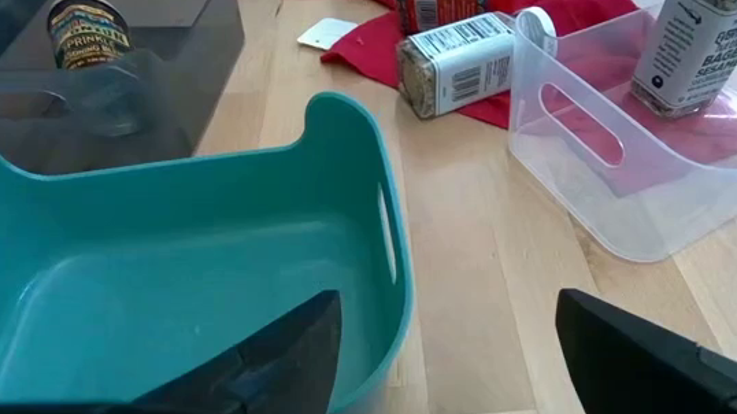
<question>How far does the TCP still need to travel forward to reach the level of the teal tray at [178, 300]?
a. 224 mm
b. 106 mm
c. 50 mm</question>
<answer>b</answer>
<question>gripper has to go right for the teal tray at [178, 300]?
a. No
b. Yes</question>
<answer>a</answer>
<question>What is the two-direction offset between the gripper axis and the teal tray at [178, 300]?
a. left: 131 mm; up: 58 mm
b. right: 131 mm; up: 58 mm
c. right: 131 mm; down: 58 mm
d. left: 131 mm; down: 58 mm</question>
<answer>d</answer>
